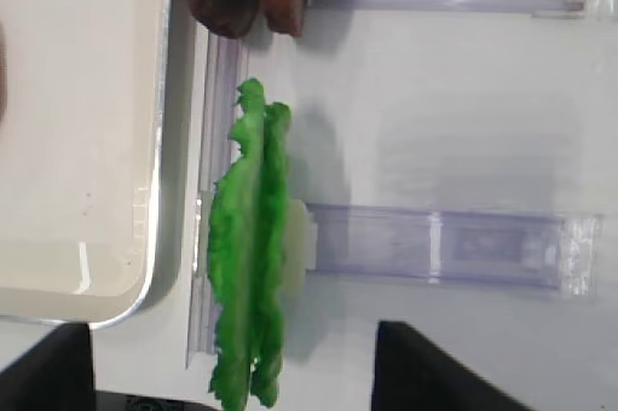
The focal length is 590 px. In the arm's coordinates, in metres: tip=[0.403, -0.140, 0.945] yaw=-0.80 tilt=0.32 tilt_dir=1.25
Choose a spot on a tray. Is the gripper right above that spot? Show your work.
Tray: at (104, 295)
Where the gripper would land: (260, 302)
Error right in the picture ≈ -0.090 m
Error up in the picture ≈ -0.020 m
Picture right, in the arm's axes = (cos(yaw), sin(yaw)) = (cos(-0.80), sin(-0.80)) = (0.697, -0.717)
Picture up, in the arm's axes = (-sin(yaw), cos(yaw)) = (0.717, 0.697)
Move = error right × picture right + error up × picture up = -0.090 × (0.697, -0.717) + (-0.020) × (0.717, 0.697) = (-0.077, 0.051) m
Target = tip + move = (0.403, -0.140) + (-0.077, 0.051) = (0.326, -0.089) m
Length of the move = √((-0.077)² + 0.051²) = 0.092 m
Lined up (within 0.02 m)? 0.092 ≥ 0.02, so no
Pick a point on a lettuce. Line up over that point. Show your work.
Lettuce: at (254, 259)
Where the gripper would land: (260, 302)
Error right in the picture ≈ -0.002 m
Error up in the picture ≈ 0.013 m
Picture right, in the arm's axes = (cos(yaw), sin(yaw)) = (cos(-0.80), sin(-0.80)) = (0.697, -0.717)
Picture up, in the arm's axes = (-sin(yaw), cos(yaw)) = (0.717, 0.697)
Move = error right × picture right + error up × picture up = -0.002 × (0.697, -0.717) + 0.013 × (0.717, 0.697) = (0.008, 0.010) m
Target = tip + move = (0.403, -0.140) + (0.008, 0.010) = (0.411, -0.130) m
Length of the move = √(0.008² + 0.010²) = 0.013 m
Already lined up (within 0.02 m)? 0.013 < 0.02, so yes
